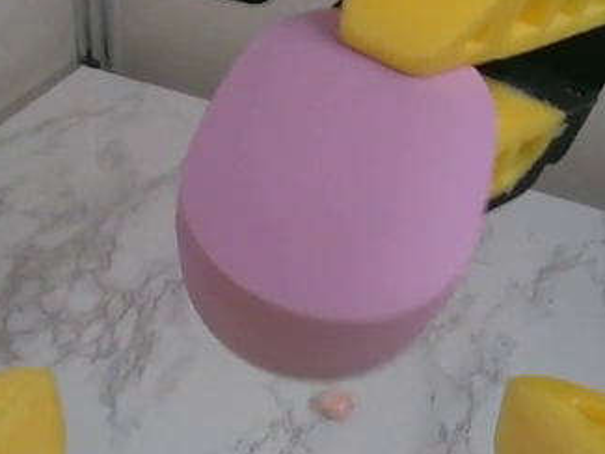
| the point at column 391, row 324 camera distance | 8.5 cm |
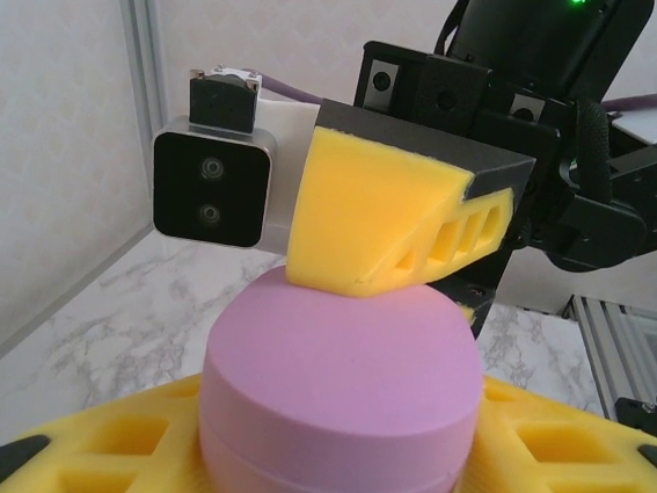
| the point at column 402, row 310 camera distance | 7.6 cm |
